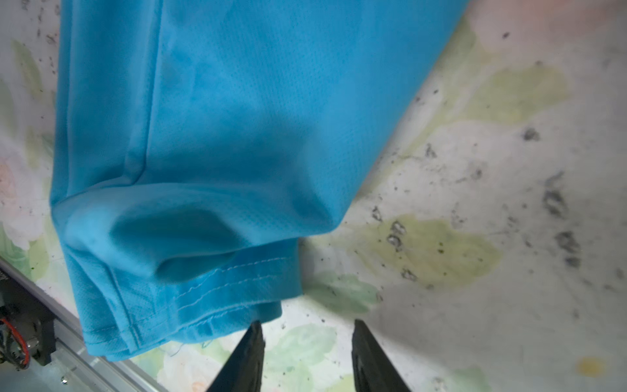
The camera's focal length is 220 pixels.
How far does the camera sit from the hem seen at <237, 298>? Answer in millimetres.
93 mm
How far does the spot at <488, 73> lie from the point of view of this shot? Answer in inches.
2.9 in
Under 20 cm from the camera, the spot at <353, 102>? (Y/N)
Y
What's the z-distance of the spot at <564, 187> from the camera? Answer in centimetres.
7.3 cm
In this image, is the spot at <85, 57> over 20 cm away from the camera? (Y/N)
N
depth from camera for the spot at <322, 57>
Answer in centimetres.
8.6 cm
